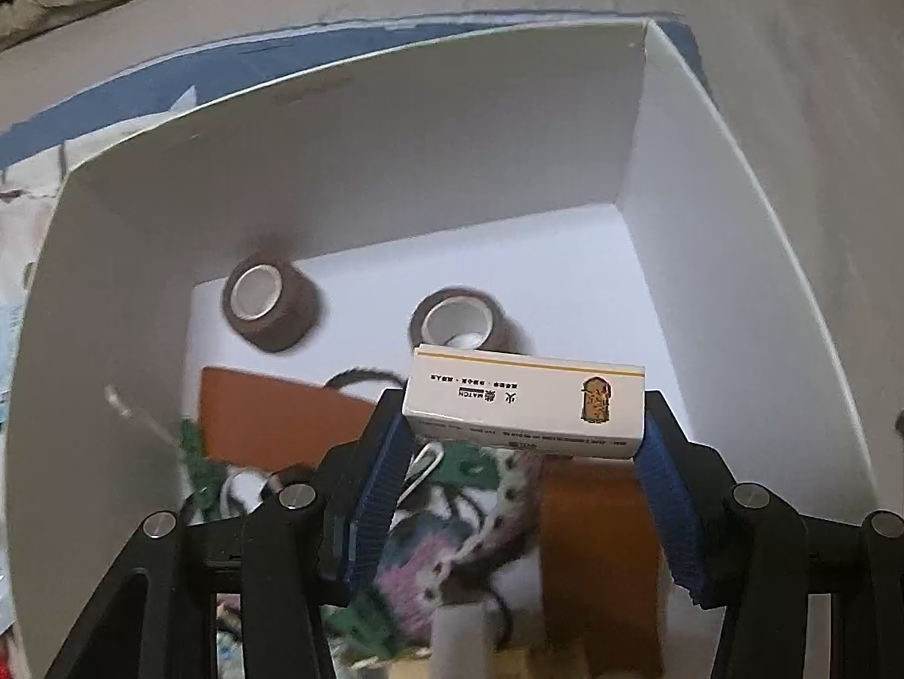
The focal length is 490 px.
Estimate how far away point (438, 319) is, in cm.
20.4
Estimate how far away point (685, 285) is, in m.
0.191
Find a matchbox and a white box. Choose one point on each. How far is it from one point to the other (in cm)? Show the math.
Matchbox: at (525, 406), depth ~ 10.6 cm
White box: at (402, 144), depth ~ 19.5 cm
Offset in the image plane ~ 9.9 cm
Depth offset = 19.5 - 10.6 = 8.9 cm
Total distance = sqrt(offset in the image plane**2 + depth offset**2) = sqrt(9.9**2 + 8.9**2) = 13.3 cm
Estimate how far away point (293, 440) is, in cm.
18.9
